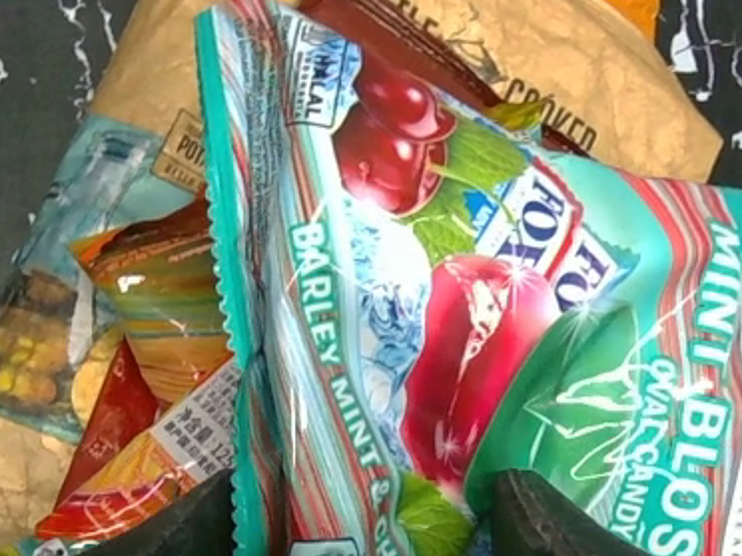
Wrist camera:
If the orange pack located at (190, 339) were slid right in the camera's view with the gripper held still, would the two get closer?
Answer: yes
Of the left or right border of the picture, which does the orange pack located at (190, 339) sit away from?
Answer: right
